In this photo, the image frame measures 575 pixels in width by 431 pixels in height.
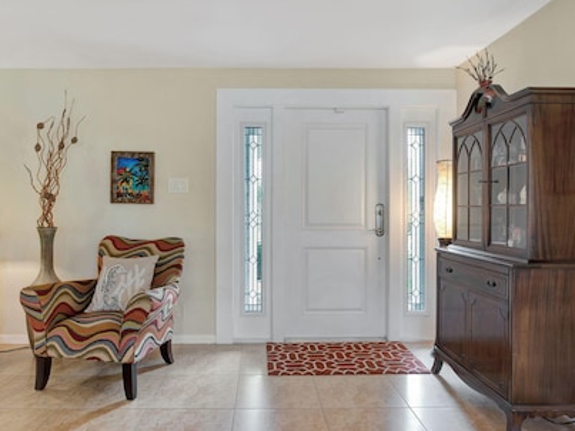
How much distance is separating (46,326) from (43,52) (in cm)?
210

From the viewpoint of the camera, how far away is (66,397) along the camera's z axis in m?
2.98

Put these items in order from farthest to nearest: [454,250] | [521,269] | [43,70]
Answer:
[43,70]
[454,250]
[521,269]

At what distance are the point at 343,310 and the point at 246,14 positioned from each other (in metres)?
2.57

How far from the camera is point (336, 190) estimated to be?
4.26 meters

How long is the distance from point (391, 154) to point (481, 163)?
49.5 inches

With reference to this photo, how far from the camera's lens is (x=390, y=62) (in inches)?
159

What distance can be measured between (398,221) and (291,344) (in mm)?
1404

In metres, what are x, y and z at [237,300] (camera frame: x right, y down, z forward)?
(-0.44, 0.74, 4.19)

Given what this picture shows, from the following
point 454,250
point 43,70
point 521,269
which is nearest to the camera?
point 521,269

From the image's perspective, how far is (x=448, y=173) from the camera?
364 centimetres

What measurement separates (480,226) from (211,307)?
228 centimetres

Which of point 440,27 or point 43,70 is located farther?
point 43,70

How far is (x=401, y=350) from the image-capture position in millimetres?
4019

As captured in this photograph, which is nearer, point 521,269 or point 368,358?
point 521,269

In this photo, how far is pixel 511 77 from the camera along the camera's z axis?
3442 mm

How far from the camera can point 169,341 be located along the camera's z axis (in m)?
3.61

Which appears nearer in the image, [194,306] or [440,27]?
[440,27]

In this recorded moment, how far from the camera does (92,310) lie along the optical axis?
338 cm

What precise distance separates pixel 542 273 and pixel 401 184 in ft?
6.11

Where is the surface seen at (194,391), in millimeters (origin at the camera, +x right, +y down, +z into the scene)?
(-604, 1142, 3111)

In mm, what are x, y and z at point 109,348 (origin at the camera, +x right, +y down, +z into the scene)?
(-1111, 829, 2955)

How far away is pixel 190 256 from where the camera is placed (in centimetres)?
413
